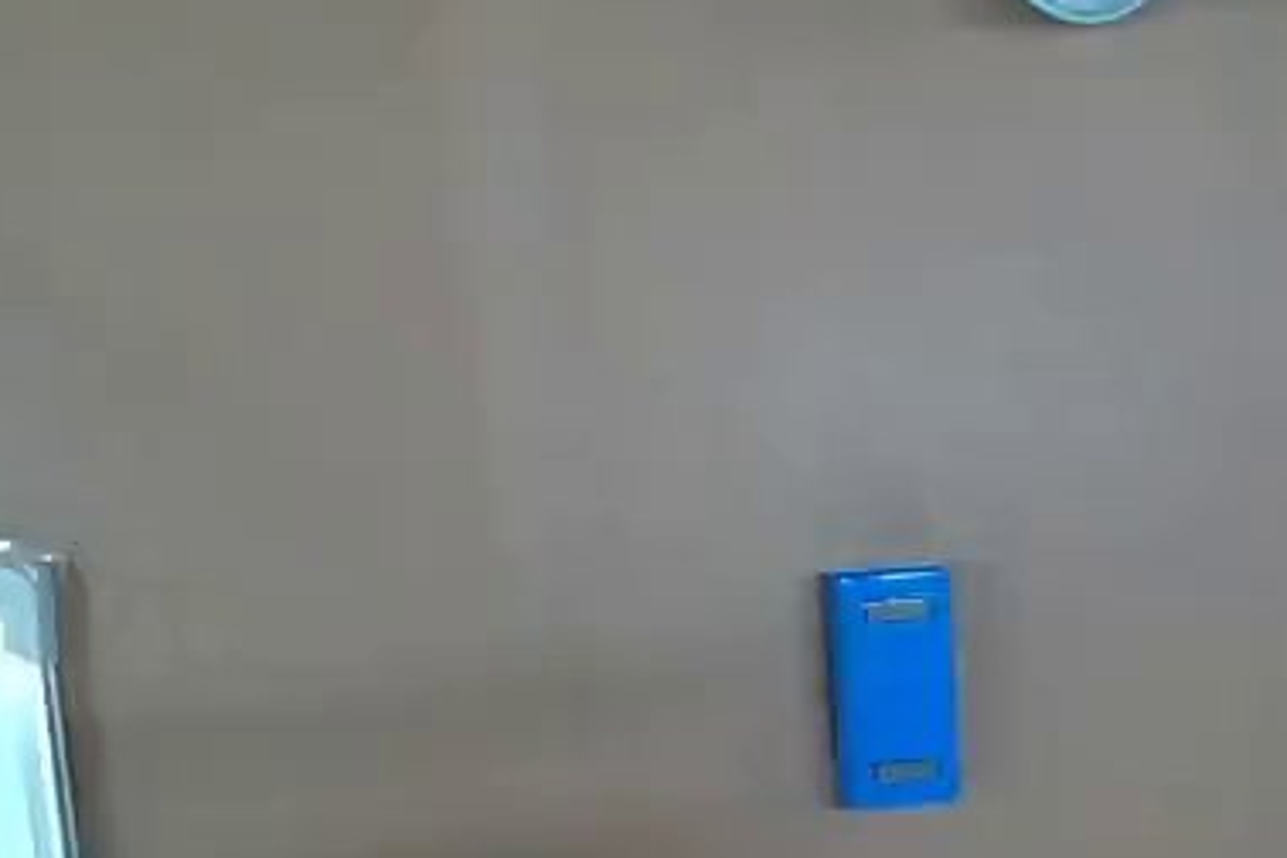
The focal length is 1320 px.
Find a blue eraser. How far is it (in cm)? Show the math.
Pixel: (890, 621)
Edges: (885, 569), (901, 803)
Apparent size = √((901 - 885)² + (803 - 569)²) = 235 px
True size ≈ 10.7 cm
Depth = focal length × true size / apparent size = 1320 × 10.7 / 235 = 60.1 cm
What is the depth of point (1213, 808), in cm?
63.2
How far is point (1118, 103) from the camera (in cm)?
59.9
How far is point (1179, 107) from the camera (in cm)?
60.0
